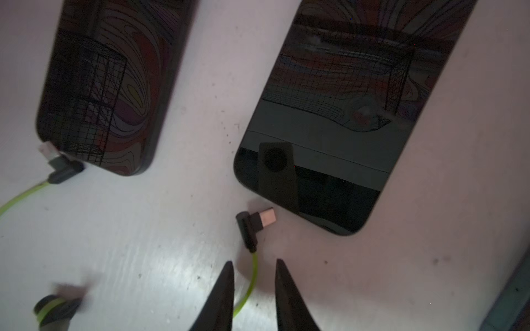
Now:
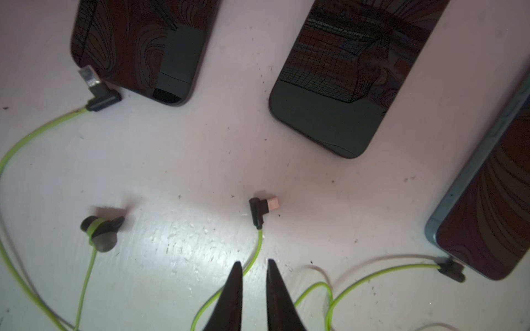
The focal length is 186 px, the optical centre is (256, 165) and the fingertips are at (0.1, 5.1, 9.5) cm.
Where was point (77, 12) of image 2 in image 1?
[43, 93]
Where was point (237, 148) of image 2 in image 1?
[202, 219]
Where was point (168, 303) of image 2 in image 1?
out of view
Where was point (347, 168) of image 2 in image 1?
[344, 245]
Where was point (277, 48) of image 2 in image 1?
[244, 104]
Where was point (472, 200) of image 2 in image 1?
out of view
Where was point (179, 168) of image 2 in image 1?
[139, 243]
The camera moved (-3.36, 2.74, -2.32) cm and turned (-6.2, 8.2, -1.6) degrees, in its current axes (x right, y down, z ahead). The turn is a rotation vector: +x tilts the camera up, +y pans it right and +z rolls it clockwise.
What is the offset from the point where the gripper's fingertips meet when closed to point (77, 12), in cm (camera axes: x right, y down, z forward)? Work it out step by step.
In image 1: (43, 93)
Lens distortion: small
With the camera's turn undone = (43, 93) rotated by (6.2, -8.2, 1.6) degrees = (-45, 41)
Parallax in x = -45 - 77 = -122 px
Pixels from centre = -45 - 256 = -301 px
Depth = (focal length × move right - pixels from centre × move ahead) / parallax = (186 × (-3.36) - (-301) × (-2.32)) / (-122) = (-624.96 - 698.32) / (-122) = -1323.28 / (-122) = 10.8 cm
Right of the camera ≈ -10.4 cm
Down from the camera ≈ -8.3 cm
From the fingertips = (right, down, depth) - fingertips = (-10.4, -8.3, 10.8) - (0.1, 5.1, 9.5) = (-10.5, -13.4, 1.3) cm
Would closing now pinch that exact spot? no
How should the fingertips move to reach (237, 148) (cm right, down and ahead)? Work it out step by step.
In image 1: (202, 219)
Lens distortion: small
With the camera's turn undone = (202, 219) rotated by (6.2, -8.2, 1.6) degrees = (172, 198)
Parallax in x = 172 - 237 = -65 px
Pixels from centre = 172 - 256 = -84 px
Depth = (focal length × move right - pixels from centre × move ahead) / parallax = (186 × (-3.36) - (-84) × (-2.32)) / (-65) = (-624.96 - 194.88) / (-65) = -819.84 / (-65) = 12.6 cm
Right of the camera ≈ -1.3 cm
Down from the camera ≈ -1.0 cm
From the fingertips = (right, down, depth) - fingertips = (-1.3, -1.0, 12.6) - (0.1, 5.1, 9.5) = (-1.4, -6.1, 3.1) cm
Would closing now pinch that exact spot? no
